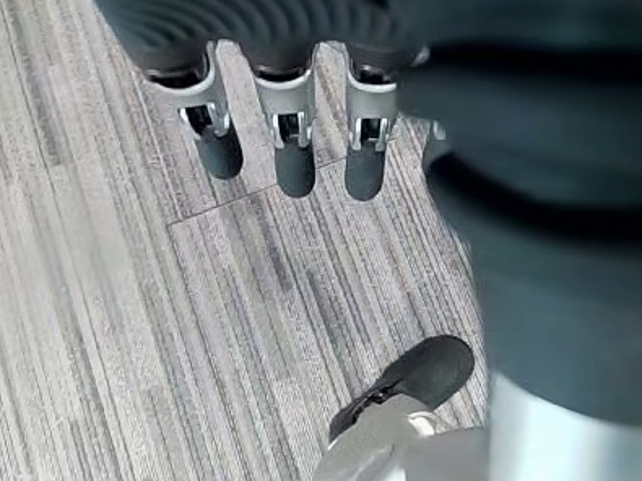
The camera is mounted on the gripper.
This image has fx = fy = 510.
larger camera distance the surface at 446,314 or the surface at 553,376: surface at 446,314
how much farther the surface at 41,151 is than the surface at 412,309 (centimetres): 11.5
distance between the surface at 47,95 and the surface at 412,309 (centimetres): 53.9
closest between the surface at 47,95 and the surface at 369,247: surface at 369,247
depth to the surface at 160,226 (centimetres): 62.5
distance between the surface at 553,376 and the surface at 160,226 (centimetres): 60.1
